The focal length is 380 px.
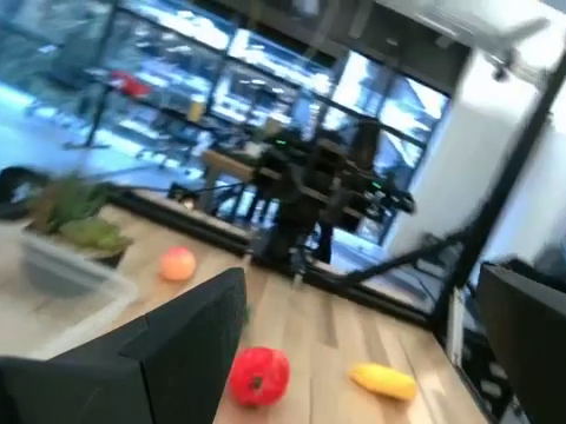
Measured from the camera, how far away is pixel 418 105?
412.3 centimetres

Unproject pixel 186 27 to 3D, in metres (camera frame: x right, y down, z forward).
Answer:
(-1.006, -1.960, 4.181)

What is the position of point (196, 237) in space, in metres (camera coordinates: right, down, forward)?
(-0.170, 0.051, 0.783)

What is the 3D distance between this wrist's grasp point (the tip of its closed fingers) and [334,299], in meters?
0.671

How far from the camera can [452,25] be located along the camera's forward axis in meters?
3.793

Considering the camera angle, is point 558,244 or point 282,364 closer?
point 282,364

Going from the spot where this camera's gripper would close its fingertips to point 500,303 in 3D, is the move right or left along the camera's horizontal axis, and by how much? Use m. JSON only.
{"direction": "right", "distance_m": 0.031}

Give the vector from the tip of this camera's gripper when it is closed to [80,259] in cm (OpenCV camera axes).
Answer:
(-21.8, 2.7, 28.7)

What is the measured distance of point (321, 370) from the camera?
0.492m

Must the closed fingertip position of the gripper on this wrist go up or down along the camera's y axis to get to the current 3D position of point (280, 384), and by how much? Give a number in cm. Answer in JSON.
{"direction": "down", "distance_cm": 15.0}

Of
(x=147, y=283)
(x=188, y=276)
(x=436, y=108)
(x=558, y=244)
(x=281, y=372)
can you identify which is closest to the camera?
(x=281, y=372)

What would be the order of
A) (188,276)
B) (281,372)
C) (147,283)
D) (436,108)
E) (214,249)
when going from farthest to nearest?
(436,108) > (214,249) > (188,276) > (147,283) > (281,372)

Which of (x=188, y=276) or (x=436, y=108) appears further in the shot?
(x=436, y=108)

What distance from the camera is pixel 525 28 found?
11.480 feet

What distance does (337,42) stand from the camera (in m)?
4.151

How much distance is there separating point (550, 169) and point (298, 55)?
2855mm

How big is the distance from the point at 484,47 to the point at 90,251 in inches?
180.76

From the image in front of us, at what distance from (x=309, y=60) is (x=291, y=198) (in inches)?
156.42

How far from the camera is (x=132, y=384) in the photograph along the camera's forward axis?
0.059 meters

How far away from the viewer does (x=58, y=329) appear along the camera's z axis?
39.2cm

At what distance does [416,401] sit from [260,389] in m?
0.261

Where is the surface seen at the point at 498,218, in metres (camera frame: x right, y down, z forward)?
(0.437, 0.013, 0.732)

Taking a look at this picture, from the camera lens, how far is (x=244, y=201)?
301.3cm

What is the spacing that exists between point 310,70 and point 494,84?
2.026m

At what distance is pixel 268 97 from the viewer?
4218 mm

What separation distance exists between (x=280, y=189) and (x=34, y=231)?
1.023 ft

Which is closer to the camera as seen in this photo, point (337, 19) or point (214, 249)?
point (214, 249)
